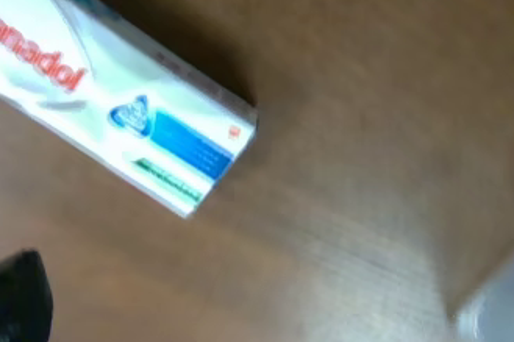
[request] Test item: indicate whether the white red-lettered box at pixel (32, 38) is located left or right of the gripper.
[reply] left
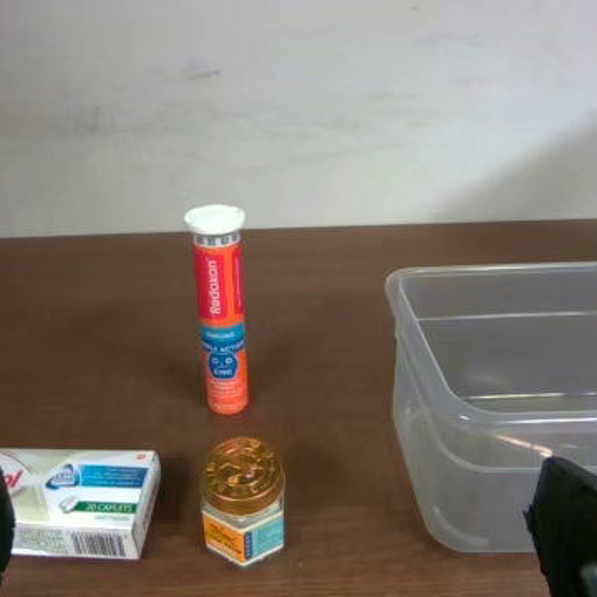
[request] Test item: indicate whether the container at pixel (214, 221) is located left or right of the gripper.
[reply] left
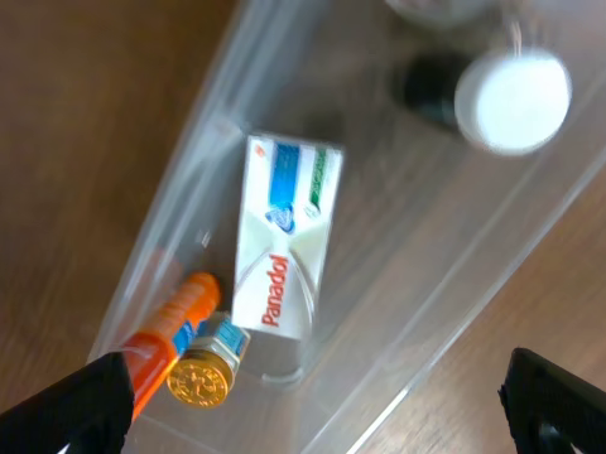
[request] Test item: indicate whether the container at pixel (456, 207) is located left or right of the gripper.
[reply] right
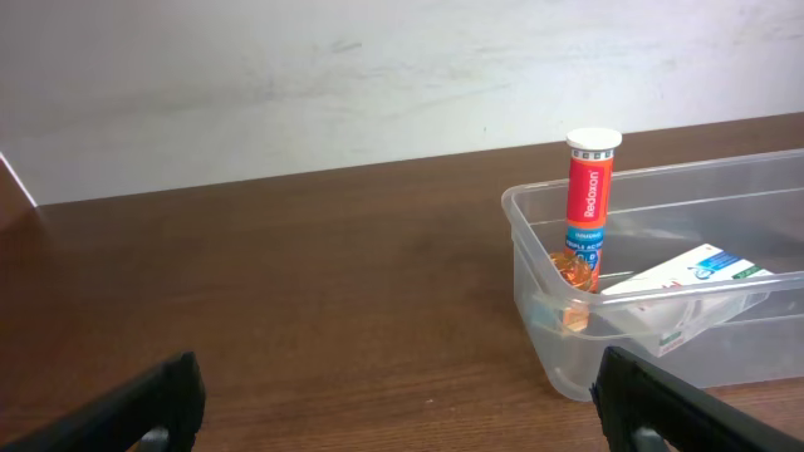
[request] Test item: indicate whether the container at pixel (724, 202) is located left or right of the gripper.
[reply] right
